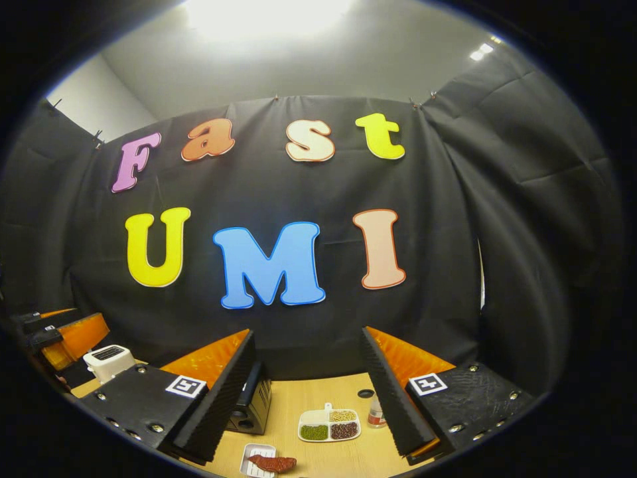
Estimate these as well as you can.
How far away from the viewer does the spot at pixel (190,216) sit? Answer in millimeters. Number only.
627
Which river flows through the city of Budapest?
The Danube
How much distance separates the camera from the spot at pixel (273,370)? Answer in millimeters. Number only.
601
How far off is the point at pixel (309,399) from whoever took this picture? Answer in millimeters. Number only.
477
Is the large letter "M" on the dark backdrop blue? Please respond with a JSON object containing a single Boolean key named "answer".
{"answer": true}
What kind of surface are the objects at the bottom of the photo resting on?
A light wooden tabletop
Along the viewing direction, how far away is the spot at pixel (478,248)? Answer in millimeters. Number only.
655
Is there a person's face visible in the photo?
No, there is no person's face visible in the photo.
